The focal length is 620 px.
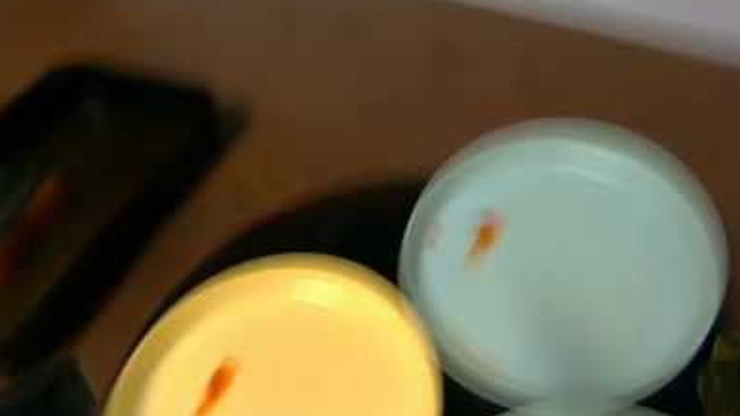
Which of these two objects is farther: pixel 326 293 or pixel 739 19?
pixel 739 19

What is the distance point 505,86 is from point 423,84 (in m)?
0.072

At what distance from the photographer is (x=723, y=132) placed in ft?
1.537

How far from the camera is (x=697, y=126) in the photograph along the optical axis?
0.476 m

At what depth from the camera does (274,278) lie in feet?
1.328

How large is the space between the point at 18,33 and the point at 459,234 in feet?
1.879

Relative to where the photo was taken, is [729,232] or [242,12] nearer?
[729,232]

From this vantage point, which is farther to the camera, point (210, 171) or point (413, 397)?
point (210, 171)

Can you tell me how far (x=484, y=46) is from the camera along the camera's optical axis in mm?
574

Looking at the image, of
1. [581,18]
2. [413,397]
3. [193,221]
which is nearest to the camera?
[413,397]

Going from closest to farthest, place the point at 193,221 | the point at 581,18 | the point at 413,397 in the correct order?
1. the point at 413,397
2. the point at 193,221
3. the point at 581,18

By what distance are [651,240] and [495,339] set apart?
0.118 meters

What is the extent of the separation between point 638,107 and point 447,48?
181 millimetres

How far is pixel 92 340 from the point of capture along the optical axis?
1.353 feet

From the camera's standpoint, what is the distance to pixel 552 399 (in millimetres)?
338

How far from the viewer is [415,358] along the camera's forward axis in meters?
0.363

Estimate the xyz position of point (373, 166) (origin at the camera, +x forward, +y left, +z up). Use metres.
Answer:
(0.486, -0.003, 0.033)

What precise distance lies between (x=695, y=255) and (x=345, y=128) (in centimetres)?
28.2

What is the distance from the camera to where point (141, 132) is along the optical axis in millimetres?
544

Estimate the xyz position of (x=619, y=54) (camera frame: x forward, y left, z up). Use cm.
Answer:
(54.4, -22.5, 13.9)

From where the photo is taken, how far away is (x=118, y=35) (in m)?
0.659

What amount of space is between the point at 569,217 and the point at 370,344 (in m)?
0.154

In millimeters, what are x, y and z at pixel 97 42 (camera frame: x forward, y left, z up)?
(655, 291, 178)
